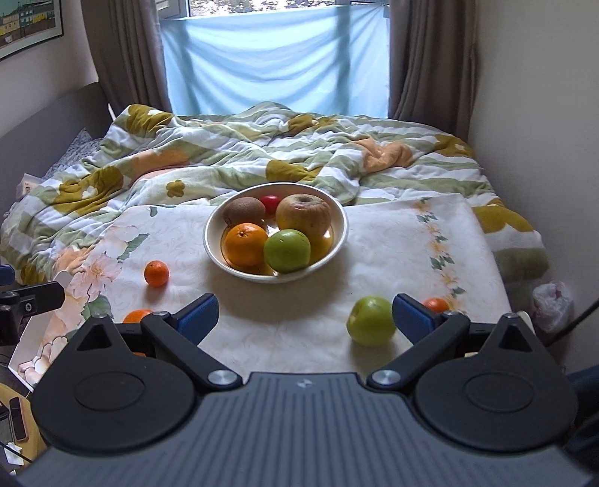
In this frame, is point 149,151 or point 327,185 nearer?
point 327,185

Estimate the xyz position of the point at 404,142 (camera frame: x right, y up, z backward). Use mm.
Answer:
(384, 333, -973)

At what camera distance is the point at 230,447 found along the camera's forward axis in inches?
1.43

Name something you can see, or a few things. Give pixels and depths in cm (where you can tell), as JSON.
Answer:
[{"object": "small red fruit", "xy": [270, 202]}, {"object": "white plastic bag", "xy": [552, 305]}, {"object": "white bowl", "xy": [343, 225], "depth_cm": 37.4}, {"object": "green apple", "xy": [287, 250], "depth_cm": 31.2}, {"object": "small mandarin", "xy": [156, 272], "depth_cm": 32.9}, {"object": "kiwi", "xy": [243, 211], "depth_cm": 39.0}]

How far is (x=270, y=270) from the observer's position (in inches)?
13.48

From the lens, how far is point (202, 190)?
81.8 cm

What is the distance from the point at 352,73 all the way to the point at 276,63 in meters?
0.420

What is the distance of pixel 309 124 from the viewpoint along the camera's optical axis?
1173mm

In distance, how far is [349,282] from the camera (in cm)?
33.9

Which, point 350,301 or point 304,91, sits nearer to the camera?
point 350,301

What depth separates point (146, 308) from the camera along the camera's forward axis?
313 millimetres

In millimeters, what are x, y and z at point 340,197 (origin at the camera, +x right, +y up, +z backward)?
(100, 85, -729)

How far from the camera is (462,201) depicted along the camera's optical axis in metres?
0.433

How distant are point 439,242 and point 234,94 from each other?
149.7cm

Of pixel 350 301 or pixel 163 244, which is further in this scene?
pixel 163 244

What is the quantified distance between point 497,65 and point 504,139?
0.331 metres

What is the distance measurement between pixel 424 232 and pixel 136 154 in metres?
1.009

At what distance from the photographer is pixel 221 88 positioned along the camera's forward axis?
1.457m
